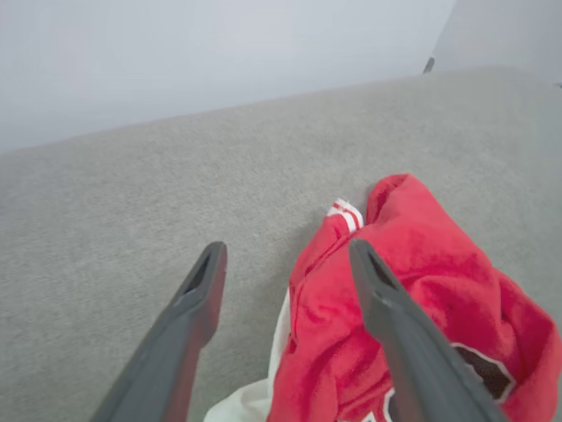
From the lens, the garment at pixel <436, 282> is about 17.0 centimeters away.
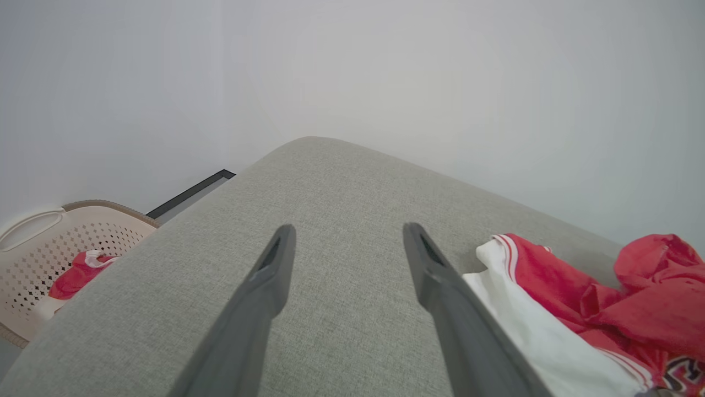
From the lens, the garment at pixel <578, 298> is about 24.5 centimeters away.
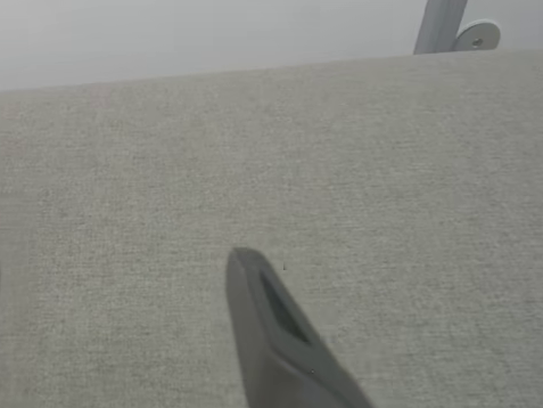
From the lens, pixel <256, 62> is about 55.5 centimeters away.
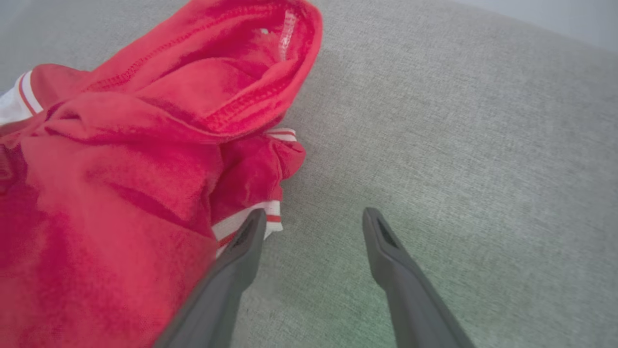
From the lens, pixel <480, 72> is about 16.7 centimeters away.
